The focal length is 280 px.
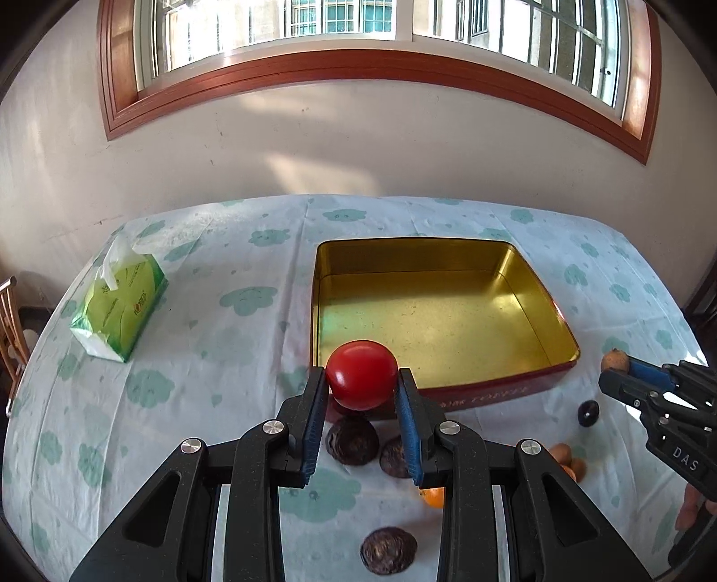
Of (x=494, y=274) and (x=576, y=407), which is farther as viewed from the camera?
(x=494, y=274)

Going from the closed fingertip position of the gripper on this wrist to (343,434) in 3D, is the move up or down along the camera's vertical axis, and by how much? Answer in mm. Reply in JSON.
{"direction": "down", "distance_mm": 55}

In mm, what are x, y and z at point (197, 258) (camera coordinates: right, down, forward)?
(-240, -66, 353)

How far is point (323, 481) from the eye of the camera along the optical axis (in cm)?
17.1

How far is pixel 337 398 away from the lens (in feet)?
0.362

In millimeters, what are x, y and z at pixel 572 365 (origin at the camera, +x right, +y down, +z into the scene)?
(188, 55, 186)

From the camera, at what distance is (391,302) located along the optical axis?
295mm

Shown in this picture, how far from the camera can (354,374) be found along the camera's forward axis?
106 mm

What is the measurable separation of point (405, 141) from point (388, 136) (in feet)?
0.123

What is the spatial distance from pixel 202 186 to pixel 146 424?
57.9 centimetres

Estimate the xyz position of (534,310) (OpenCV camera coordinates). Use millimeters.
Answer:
(195, 8, 264)

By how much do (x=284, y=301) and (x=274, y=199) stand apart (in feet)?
0.858

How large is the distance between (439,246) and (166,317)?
0.338 meters

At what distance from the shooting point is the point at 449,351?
0.826 feet

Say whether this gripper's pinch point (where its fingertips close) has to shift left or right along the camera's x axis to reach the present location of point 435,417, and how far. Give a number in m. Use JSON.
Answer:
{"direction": "right", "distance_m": 0.025}

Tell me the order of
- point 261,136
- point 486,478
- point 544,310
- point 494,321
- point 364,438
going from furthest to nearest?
point 261,136
point 494,321
point 544,310
point 364,438
point 486,478

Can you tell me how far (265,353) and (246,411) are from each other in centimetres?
6.2

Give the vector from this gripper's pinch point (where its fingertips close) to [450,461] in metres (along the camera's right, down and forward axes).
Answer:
(0.025, 0.009, -0.066)

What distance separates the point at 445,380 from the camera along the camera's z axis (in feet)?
0.755

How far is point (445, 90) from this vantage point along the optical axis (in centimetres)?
41.5

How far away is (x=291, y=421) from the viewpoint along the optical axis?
8.0 centimetres

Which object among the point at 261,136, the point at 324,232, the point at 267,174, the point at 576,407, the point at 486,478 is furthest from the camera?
the point at 267,174

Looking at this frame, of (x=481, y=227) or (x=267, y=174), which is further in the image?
(x=267, y=174)

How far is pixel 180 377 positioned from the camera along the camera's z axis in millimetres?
223

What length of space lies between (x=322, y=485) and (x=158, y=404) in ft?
0.568

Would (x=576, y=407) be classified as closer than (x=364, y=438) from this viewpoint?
No

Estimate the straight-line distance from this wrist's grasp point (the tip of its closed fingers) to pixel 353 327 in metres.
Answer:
0.142
